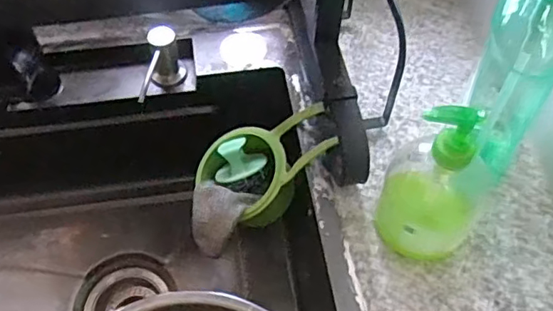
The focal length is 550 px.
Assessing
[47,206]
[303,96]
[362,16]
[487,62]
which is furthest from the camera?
[47,206]

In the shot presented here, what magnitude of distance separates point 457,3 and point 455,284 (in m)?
0.373

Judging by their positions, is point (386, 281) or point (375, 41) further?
point (375, 41)

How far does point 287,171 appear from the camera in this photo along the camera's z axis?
580 millimetres

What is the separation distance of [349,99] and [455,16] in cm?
26.2

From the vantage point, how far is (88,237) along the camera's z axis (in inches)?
29.03

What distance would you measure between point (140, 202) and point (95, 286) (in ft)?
0.406

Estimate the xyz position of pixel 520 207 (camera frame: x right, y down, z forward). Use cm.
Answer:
(23.5, 5.0, 53.2)

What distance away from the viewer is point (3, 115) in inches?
24.44

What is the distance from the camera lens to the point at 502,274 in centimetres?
49.7

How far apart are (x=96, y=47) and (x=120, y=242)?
0.259 meters

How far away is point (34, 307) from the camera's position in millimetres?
688

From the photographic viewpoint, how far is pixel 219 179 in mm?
630

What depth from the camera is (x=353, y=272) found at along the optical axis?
19.51 inches

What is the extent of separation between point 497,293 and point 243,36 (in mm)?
387

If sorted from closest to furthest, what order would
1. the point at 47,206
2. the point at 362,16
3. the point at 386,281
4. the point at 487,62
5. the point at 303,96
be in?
the point at 487,62 → the point at 386,281 → the point at 303,96 → the point at 362,16 → the point at 47,206

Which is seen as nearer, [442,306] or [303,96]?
[442,306]

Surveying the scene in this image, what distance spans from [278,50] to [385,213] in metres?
0.251

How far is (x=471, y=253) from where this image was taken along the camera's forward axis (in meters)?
0.506

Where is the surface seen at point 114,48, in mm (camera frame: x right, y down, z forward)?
(-195, -129, 659)

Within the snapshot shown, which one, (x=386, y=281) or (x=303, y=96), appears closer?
(x=386, y=281)

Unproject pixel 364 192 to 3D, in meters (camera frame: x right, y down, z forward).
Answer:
(0.086, 0.037, 0.538)

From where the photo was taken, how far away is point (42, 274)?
2.326ft
